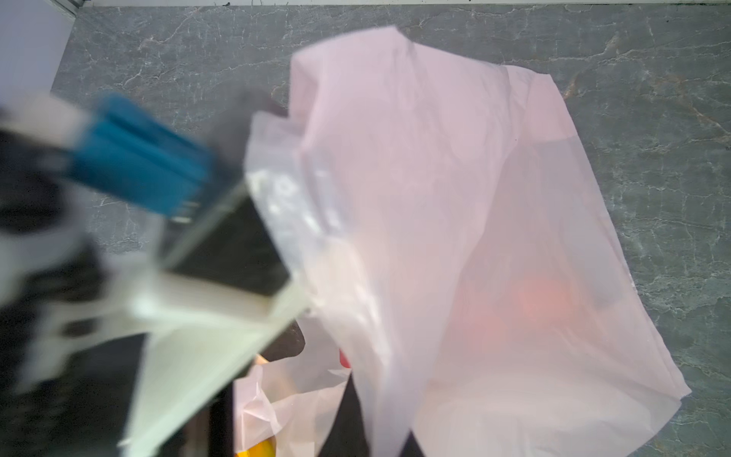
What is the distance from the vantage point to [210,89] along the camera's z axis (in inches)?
16.08

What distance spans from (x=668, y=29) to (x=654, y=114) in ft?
0.321

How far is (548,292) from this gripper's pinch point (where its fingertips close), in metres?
0.262

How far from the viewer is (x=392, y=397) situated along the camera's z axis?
0.070m

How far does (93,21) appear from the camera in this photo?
489 mm

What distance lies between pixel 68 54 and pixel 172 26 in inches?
9.43

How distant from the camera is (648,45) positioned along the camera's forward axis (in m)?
0.291

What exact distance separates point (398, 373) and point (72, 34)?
81.4 cm

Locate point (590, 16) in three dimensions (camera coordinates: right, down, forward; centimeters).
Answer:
(27.0, -23.3, 30.8)

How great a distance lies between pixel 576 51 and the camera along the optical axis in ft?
1.001

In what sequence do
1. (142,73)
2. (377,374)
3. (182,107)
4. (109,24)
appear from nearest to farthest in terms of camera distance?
(377,374) < (182,107) < (142,73) < (109,24)

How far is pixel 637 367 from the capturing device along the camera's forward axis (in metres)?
0.247

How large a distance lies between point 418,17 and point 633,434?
49.9 cm

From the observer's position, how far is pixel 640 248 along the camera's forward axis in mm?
265

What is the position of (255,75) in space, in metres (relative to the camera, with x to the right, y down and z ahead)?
(-0.171, -0.212, 0.394)

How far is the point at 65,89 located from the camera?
0.479m

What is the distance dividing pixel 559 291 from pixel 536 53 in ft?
0.868

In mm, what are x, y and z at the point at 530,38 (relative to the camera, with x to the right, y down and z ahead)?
(204, -214, 318)

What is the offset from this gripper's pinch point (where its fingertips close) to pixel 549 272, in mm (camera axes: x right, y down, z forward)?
(196, -2, 180)

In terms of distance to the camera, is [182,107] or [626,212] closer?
[626,212]

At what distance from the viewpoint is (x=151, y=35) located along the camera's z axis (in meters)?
0.453

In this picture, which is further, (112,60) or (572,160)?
(112,60)

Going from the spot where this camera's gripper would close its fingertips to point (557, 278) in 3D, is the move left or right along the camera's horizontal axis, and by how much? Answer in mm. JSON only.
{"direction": "right", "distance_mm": 203}

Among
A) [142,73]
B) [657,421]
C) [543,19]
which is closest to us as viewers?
[657,421]

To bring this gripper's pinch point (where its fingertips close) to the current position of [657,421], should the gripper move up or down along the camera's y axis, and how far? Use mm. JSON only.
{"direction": "down", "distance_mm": 124}

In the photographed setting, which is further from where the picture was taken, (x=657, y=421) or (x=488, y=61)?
(x=488, y=61)

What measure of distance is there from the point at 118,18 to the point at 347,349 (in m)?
0.721
